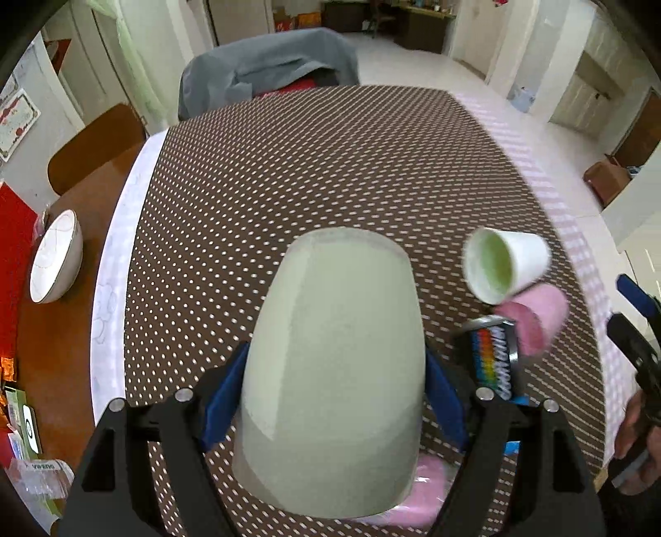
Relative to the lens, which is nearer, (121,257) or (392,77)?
(121,257)

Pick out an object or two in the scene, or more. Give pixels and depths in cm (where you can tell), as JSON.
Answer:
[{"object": "white bowl", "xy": [54, 269]}, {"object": "pale green cup", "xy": [337, 364], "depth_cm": 7.4}]

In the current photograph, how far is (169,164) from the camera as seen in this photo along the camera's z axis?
0.328 m

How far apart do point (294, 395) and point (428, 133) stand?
41.1cm

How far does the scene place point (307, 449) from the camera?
0.209ft

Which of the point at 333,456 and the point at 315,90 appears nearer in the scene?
the point at 333,456

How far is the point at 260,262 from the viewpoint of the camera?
25.2 cm

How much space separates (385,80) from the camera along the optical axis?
172.8cm

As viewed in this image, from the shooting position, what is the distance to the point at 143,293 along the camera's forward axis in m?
0.239

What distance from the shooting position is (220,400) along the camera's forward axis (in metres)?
0.071

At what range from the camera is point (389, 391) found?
0.243ft

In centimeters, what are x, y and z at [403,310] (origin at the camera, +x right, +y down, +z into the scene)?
(2.6, 1.2, 8.9)

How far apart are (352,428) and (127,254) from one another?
35.0 cm

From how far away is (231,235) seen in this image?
0.870ft

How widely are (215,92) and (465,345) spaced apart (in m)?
0.736

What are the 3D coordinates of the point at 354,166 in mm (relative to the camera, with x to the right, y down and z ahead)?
(29, -140, 303)

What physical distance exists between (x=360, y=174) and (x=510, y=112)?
2738 millimetres

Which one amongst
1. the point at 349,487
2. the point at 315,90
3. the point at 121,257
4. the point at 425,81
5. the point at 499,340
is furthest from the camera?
the point at 425,81
